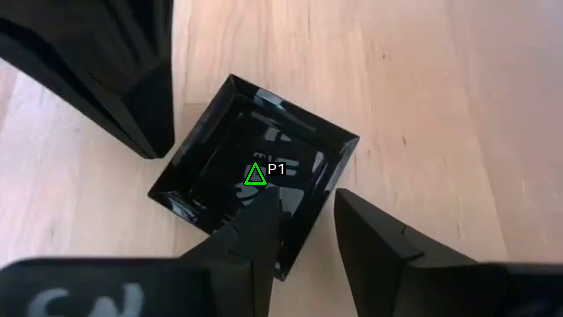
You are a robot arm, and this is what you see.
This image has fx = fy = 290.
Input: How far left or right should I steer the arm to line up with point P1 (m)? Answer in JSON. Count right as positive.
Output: {"right_m": -0.021}
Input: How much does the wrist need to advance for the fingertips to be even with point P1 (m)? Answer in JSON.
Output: {"value_m": 0.023}
